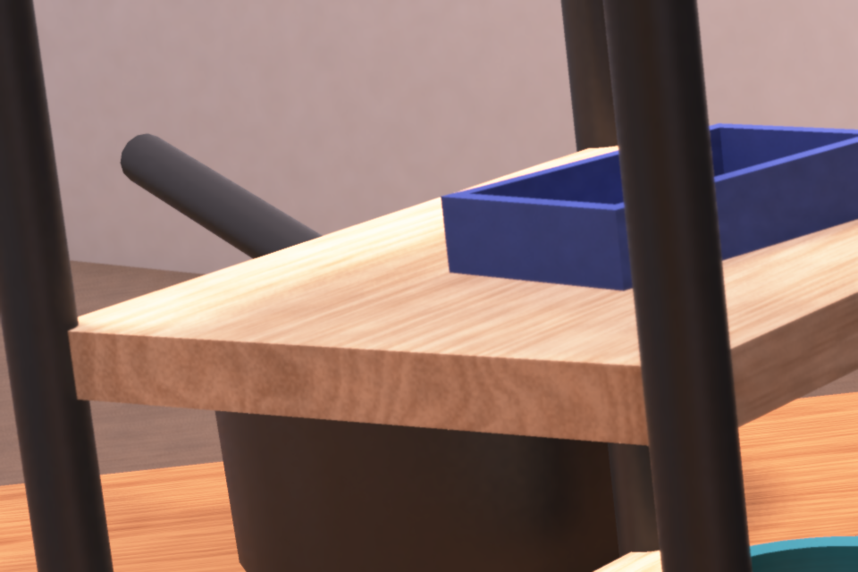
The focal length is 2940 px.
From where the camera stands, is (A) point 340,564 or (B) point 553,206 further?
(A) point 340,564

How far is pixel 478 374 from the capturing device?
2.143 feet

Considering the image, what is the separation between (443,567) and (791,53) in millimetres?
2965

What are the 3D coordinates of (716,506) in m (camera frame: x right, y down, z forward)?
(0.060, 0.046, 0.614)

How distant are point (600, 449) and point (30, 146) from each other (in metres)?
0.319

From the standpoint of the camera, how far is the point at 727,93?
3974 millimetres

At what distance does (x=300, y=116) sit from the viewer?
15.226ft

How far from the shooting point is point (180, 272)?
16.259 feet

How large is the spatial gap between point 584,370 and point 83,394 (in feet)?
0.510

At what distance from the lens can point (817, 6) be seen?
12.558 ft

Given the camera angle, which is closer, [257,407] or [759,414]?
[759,414]

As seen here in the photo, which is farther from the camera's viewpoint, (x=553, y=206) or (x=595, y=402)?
(x=553, y=206)

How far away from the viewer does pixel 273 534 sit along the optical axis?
1.007 m

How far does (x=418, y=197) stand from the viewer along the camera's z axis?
4.479 meters

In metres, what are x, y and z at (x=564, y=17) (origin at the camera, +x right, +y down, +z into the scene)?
(0.042, -0.084, 0.917)

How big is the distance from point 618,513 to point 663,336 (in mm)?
346

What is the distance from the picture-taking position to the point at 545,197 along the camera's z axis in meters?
0.762
